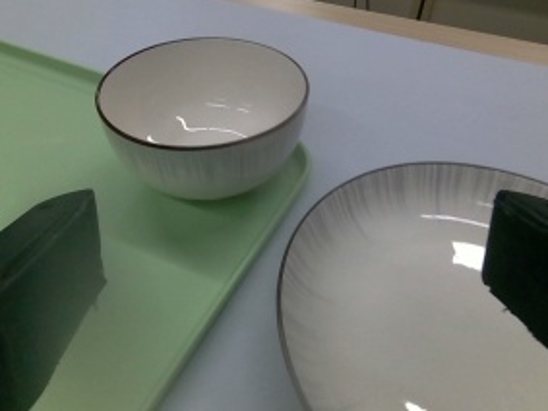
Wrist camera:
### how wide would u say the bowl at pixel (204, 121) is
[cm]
10.8 cm.

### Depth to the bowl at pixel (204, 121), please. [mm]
289 mm.

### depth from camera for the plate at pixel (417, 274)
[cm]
21.3 cm.

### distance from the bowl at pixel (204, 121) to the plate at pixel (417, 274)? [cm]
16.5 cm.

